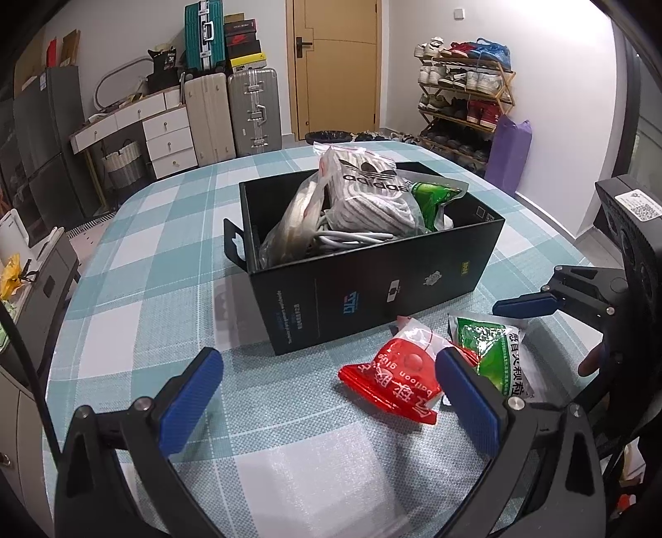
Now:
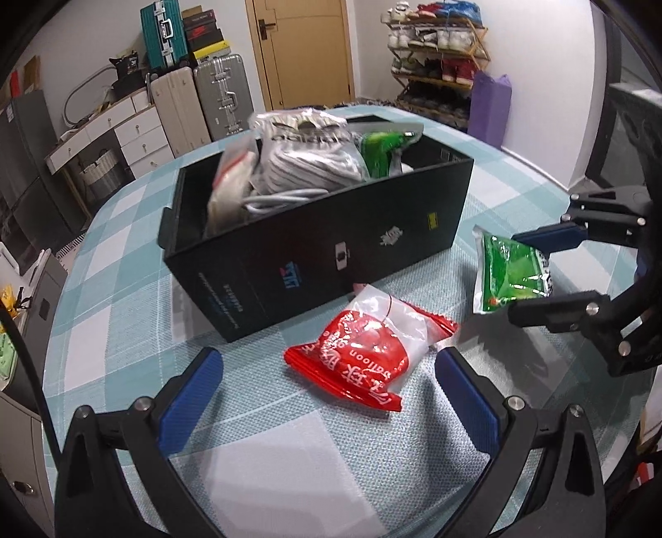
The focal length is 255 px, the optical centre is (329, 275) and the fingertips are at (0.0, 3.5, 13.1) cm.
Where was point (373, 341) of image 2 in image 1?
[418, 365]
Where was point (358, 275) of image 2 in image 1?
[398, 307]
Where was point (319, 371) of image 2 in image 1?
[370, 387]
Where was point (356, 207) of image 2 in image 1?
[412, 252]
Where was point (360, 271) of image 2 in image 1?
[400, 303]
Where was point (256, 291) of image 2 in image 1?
[319, 312]
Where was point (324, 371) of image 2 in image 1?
[375, 387]
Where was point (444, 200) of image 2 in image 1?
[476, 252]
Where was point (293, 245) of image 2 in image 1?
[359, 277]
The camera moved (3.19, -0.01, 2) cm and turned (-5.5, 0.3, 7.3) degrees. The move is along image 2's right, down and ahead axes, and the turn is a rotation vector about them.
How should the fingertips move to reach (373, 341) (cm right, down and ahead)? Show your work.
In image 1: (418, 365)
Lens distortion: too large to triangulate
Estimated depth ≈ 11.5 cm
Right of the camera ≈ 2.1 cm
Down from the camera ≈ 3.1 cm
Offset = (right, down, depth) − fingertips = (2.1, 3.1, 11.5) − (0.0, 3.5, 13.1) = (2.1, -0.4, -1.6) cm
Would closing now pinch that exact spot? maybe
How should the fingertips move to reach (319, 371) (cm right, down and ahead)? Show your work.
In image 1: (370, 387)
Lens distortion: too large to triangulate
Estimated depth ≈ 11.3 cm
Right of the camera ≈ -0.5 cm
Down from the camera ≈ 4.5 cm
Offset = (right, down, depth) − fingertips = (-0.5, 4.5, 11.3) − (0.0, 3.5, 13.1) = (-0.5, 1.0, -1.8) cm
Would closing now pinch that exact spot? yes
